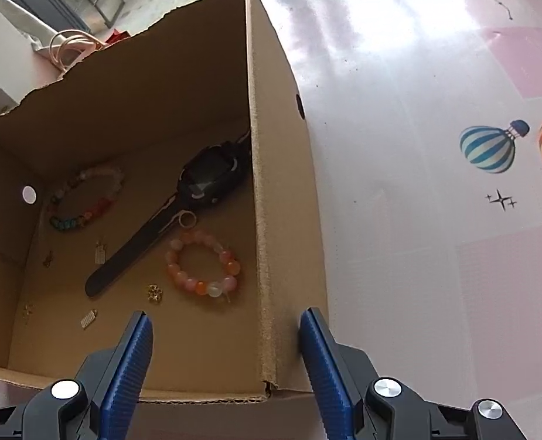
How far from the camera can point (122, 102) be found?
0.273 metres

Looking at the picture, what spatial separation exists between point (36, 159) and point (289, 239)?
30.9cm

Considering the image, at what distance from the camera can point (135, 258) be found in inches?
10.64

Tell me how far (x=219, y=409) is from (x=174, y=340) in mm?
58

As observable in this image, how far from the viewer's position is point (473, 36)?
0.276 metres

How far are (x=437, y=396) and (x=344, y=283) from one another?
3.69 inches

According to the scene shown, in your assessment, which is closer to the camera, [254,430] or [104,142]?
[254,430]

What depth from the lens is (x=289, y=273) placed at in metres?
0.138

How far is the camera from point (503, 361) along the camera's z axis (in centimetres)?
17.0

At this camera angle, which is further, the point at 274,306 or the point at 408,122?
the point at 408,122

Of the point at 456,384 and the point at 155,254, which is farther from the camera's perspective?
the point at 155,254

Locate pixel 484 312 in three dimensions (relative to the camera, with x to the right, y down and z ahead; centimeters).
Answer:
(13.2, 5.4, 18.7)

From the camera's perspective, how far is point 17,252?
0.297 metres

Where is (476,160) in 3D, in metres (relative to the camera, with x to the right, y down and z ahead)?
(0.150, -0.044, 0.229)

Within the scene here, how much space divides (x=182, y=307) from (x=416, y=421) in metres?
0.202

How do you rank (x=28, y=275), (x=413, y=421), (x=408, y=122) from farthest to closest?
(x=28, y=275) → (x=408, y=122) → (x=413, y=421)

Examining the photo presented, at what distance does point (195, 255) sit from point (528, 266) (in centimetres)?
23.4

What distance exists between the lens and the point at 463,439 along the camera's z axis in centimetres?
6.5

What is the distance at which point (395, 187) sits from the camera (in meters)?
0.241

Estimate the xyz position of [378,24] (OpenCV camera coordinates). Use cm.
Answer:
(11.5, -19.8, 31.8)

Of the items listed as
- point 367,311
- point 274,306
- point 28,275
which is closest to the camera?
point 274,306

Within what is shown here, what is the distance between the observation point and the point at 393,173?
246 millimetres

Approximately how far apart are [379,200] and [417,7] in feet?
0.791
